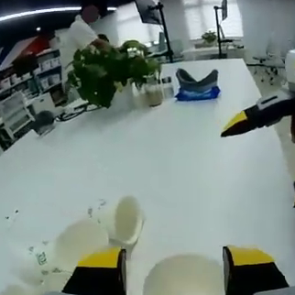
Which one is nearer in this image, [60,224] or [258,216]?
[258,216]

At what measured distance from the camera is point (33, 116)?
277.0cm

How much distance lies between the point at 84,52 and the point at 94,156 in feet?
1.598

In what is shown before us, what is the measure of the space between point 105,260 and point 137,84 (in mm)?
795

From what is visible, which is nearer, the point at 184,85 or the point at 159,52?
the point at 184,85

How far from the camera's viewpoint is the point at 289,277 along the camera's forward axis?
154mm

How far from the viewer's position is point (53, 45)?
5.068 metres

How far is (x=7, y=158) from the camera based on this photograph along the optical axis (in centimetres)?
79.0

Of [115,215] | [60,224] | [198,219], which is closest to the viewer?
[115,215]

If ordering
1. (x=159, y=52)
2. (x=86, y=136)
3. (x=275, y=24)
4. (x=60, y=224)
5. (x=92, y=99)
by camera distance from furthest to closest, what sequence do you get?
(x=275, y=24) → (x=159, y=52) → (x=92, y=99) → (x=86, y=136) → (x=60, y=224)

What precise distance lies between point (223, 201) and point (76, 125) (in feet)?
2.415

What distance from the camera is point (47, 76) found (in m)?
4.862

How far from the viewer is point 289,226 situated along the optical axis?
21.5 cm

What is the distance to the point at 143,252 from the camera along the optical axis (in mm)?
261

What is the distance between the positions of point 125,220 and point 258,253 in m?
0.216

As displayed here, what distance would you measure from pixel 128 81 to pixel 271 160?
0.624 m

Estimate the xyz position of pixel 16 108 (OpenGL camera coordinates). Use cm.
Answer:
(-208.8, 62.9, -251.0)

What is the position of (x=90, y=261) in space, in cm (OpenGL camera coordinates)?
(-3.2, -5.8, -8.6)

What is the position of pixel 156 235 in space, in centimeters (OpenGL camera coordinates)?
(1.1, -13.7, -28.1)

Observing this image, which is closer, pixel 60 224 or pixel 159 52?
pixel 60 224

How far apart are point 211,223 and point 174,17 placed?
17.629 ft

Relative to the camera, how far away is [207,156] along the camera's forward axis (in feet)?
1.375

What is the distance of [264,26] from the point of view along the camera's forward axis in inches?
131.83
